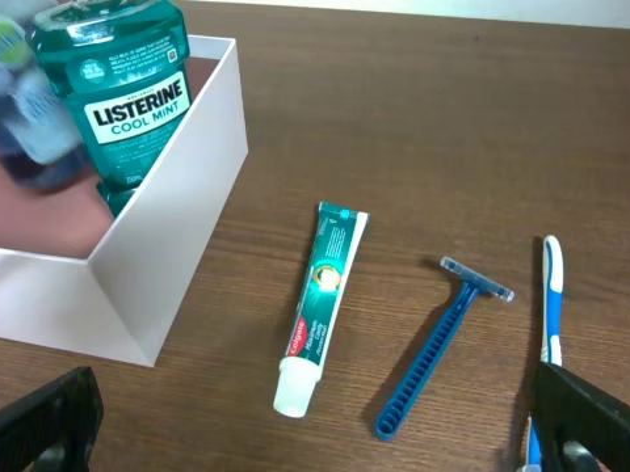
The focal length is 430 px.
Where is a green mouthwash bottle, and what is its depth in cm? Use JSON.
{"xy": [108, 43], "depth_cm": 20.5}
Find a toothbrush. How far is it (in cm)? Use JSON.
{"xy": [551, 255], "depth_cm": 26.7}
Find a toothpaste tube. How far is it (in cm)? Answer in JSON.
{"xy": [341, 223], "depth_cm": 28.3}
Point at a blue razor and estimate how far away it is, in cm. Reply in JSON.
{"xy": [479, 283], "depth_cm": 25.3}
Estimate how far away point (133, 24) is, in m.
0.208
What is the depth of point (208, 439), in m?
0.204
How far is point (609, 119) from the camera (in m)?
0.389
